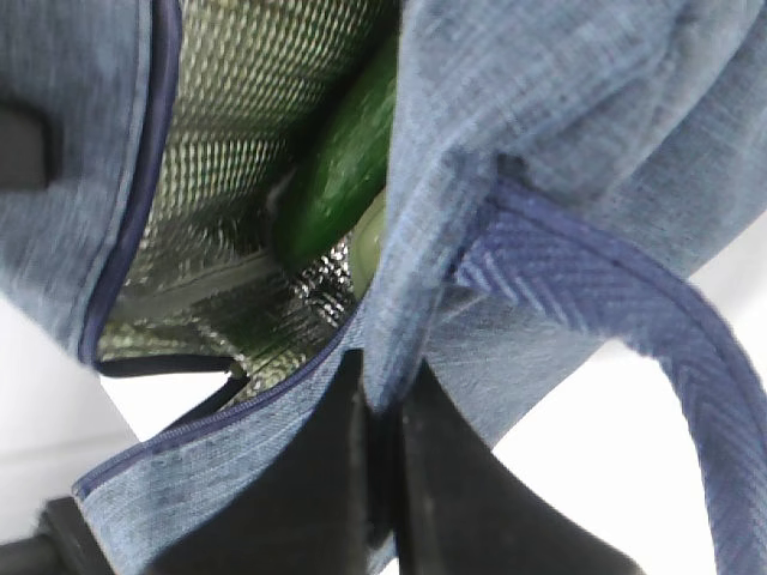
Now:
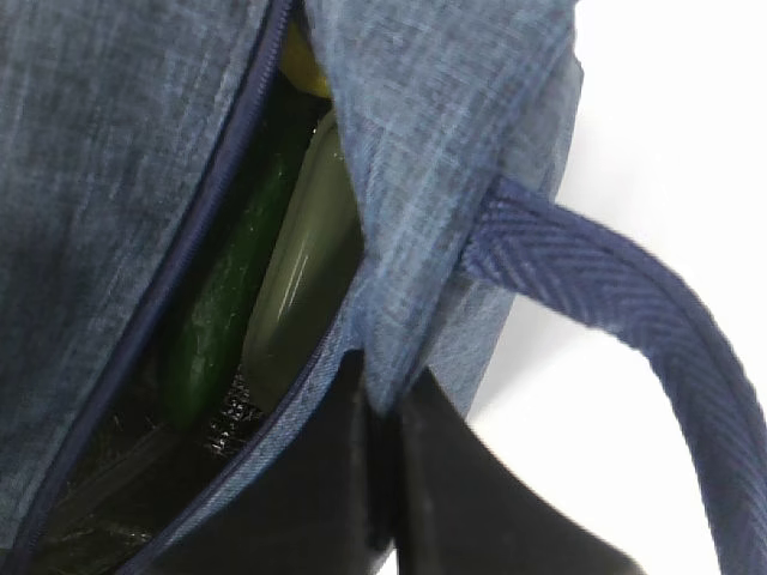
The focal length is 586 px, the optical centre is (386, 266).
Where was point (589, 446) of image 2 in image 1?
out of view
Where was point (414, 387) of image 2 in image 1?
on the gripper
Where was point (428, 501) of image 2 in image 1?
on the gripper
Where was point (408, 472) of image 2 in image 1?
on the gripper
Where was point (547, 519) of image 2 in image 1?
on the gripper
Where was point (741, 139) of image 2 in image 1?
out of view
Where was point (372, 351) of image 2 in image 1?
moved
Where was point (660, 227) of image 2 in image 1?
out of view
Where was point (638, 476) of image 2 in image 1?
out of view
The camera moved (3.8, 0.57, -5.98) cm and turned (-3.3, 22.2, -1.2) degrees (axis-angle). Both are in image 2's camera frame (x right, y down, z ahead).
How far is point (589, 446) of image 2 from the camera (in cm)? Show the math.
Same point in image 1: out of view, so can't triangulate
Estimated depth ≈ 29.2 cm
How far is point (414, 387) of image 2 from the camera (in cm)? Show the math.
Same point in image 1: it moves with the camera, so can't triangulate
Estimated depth ≈ 9.8 cm
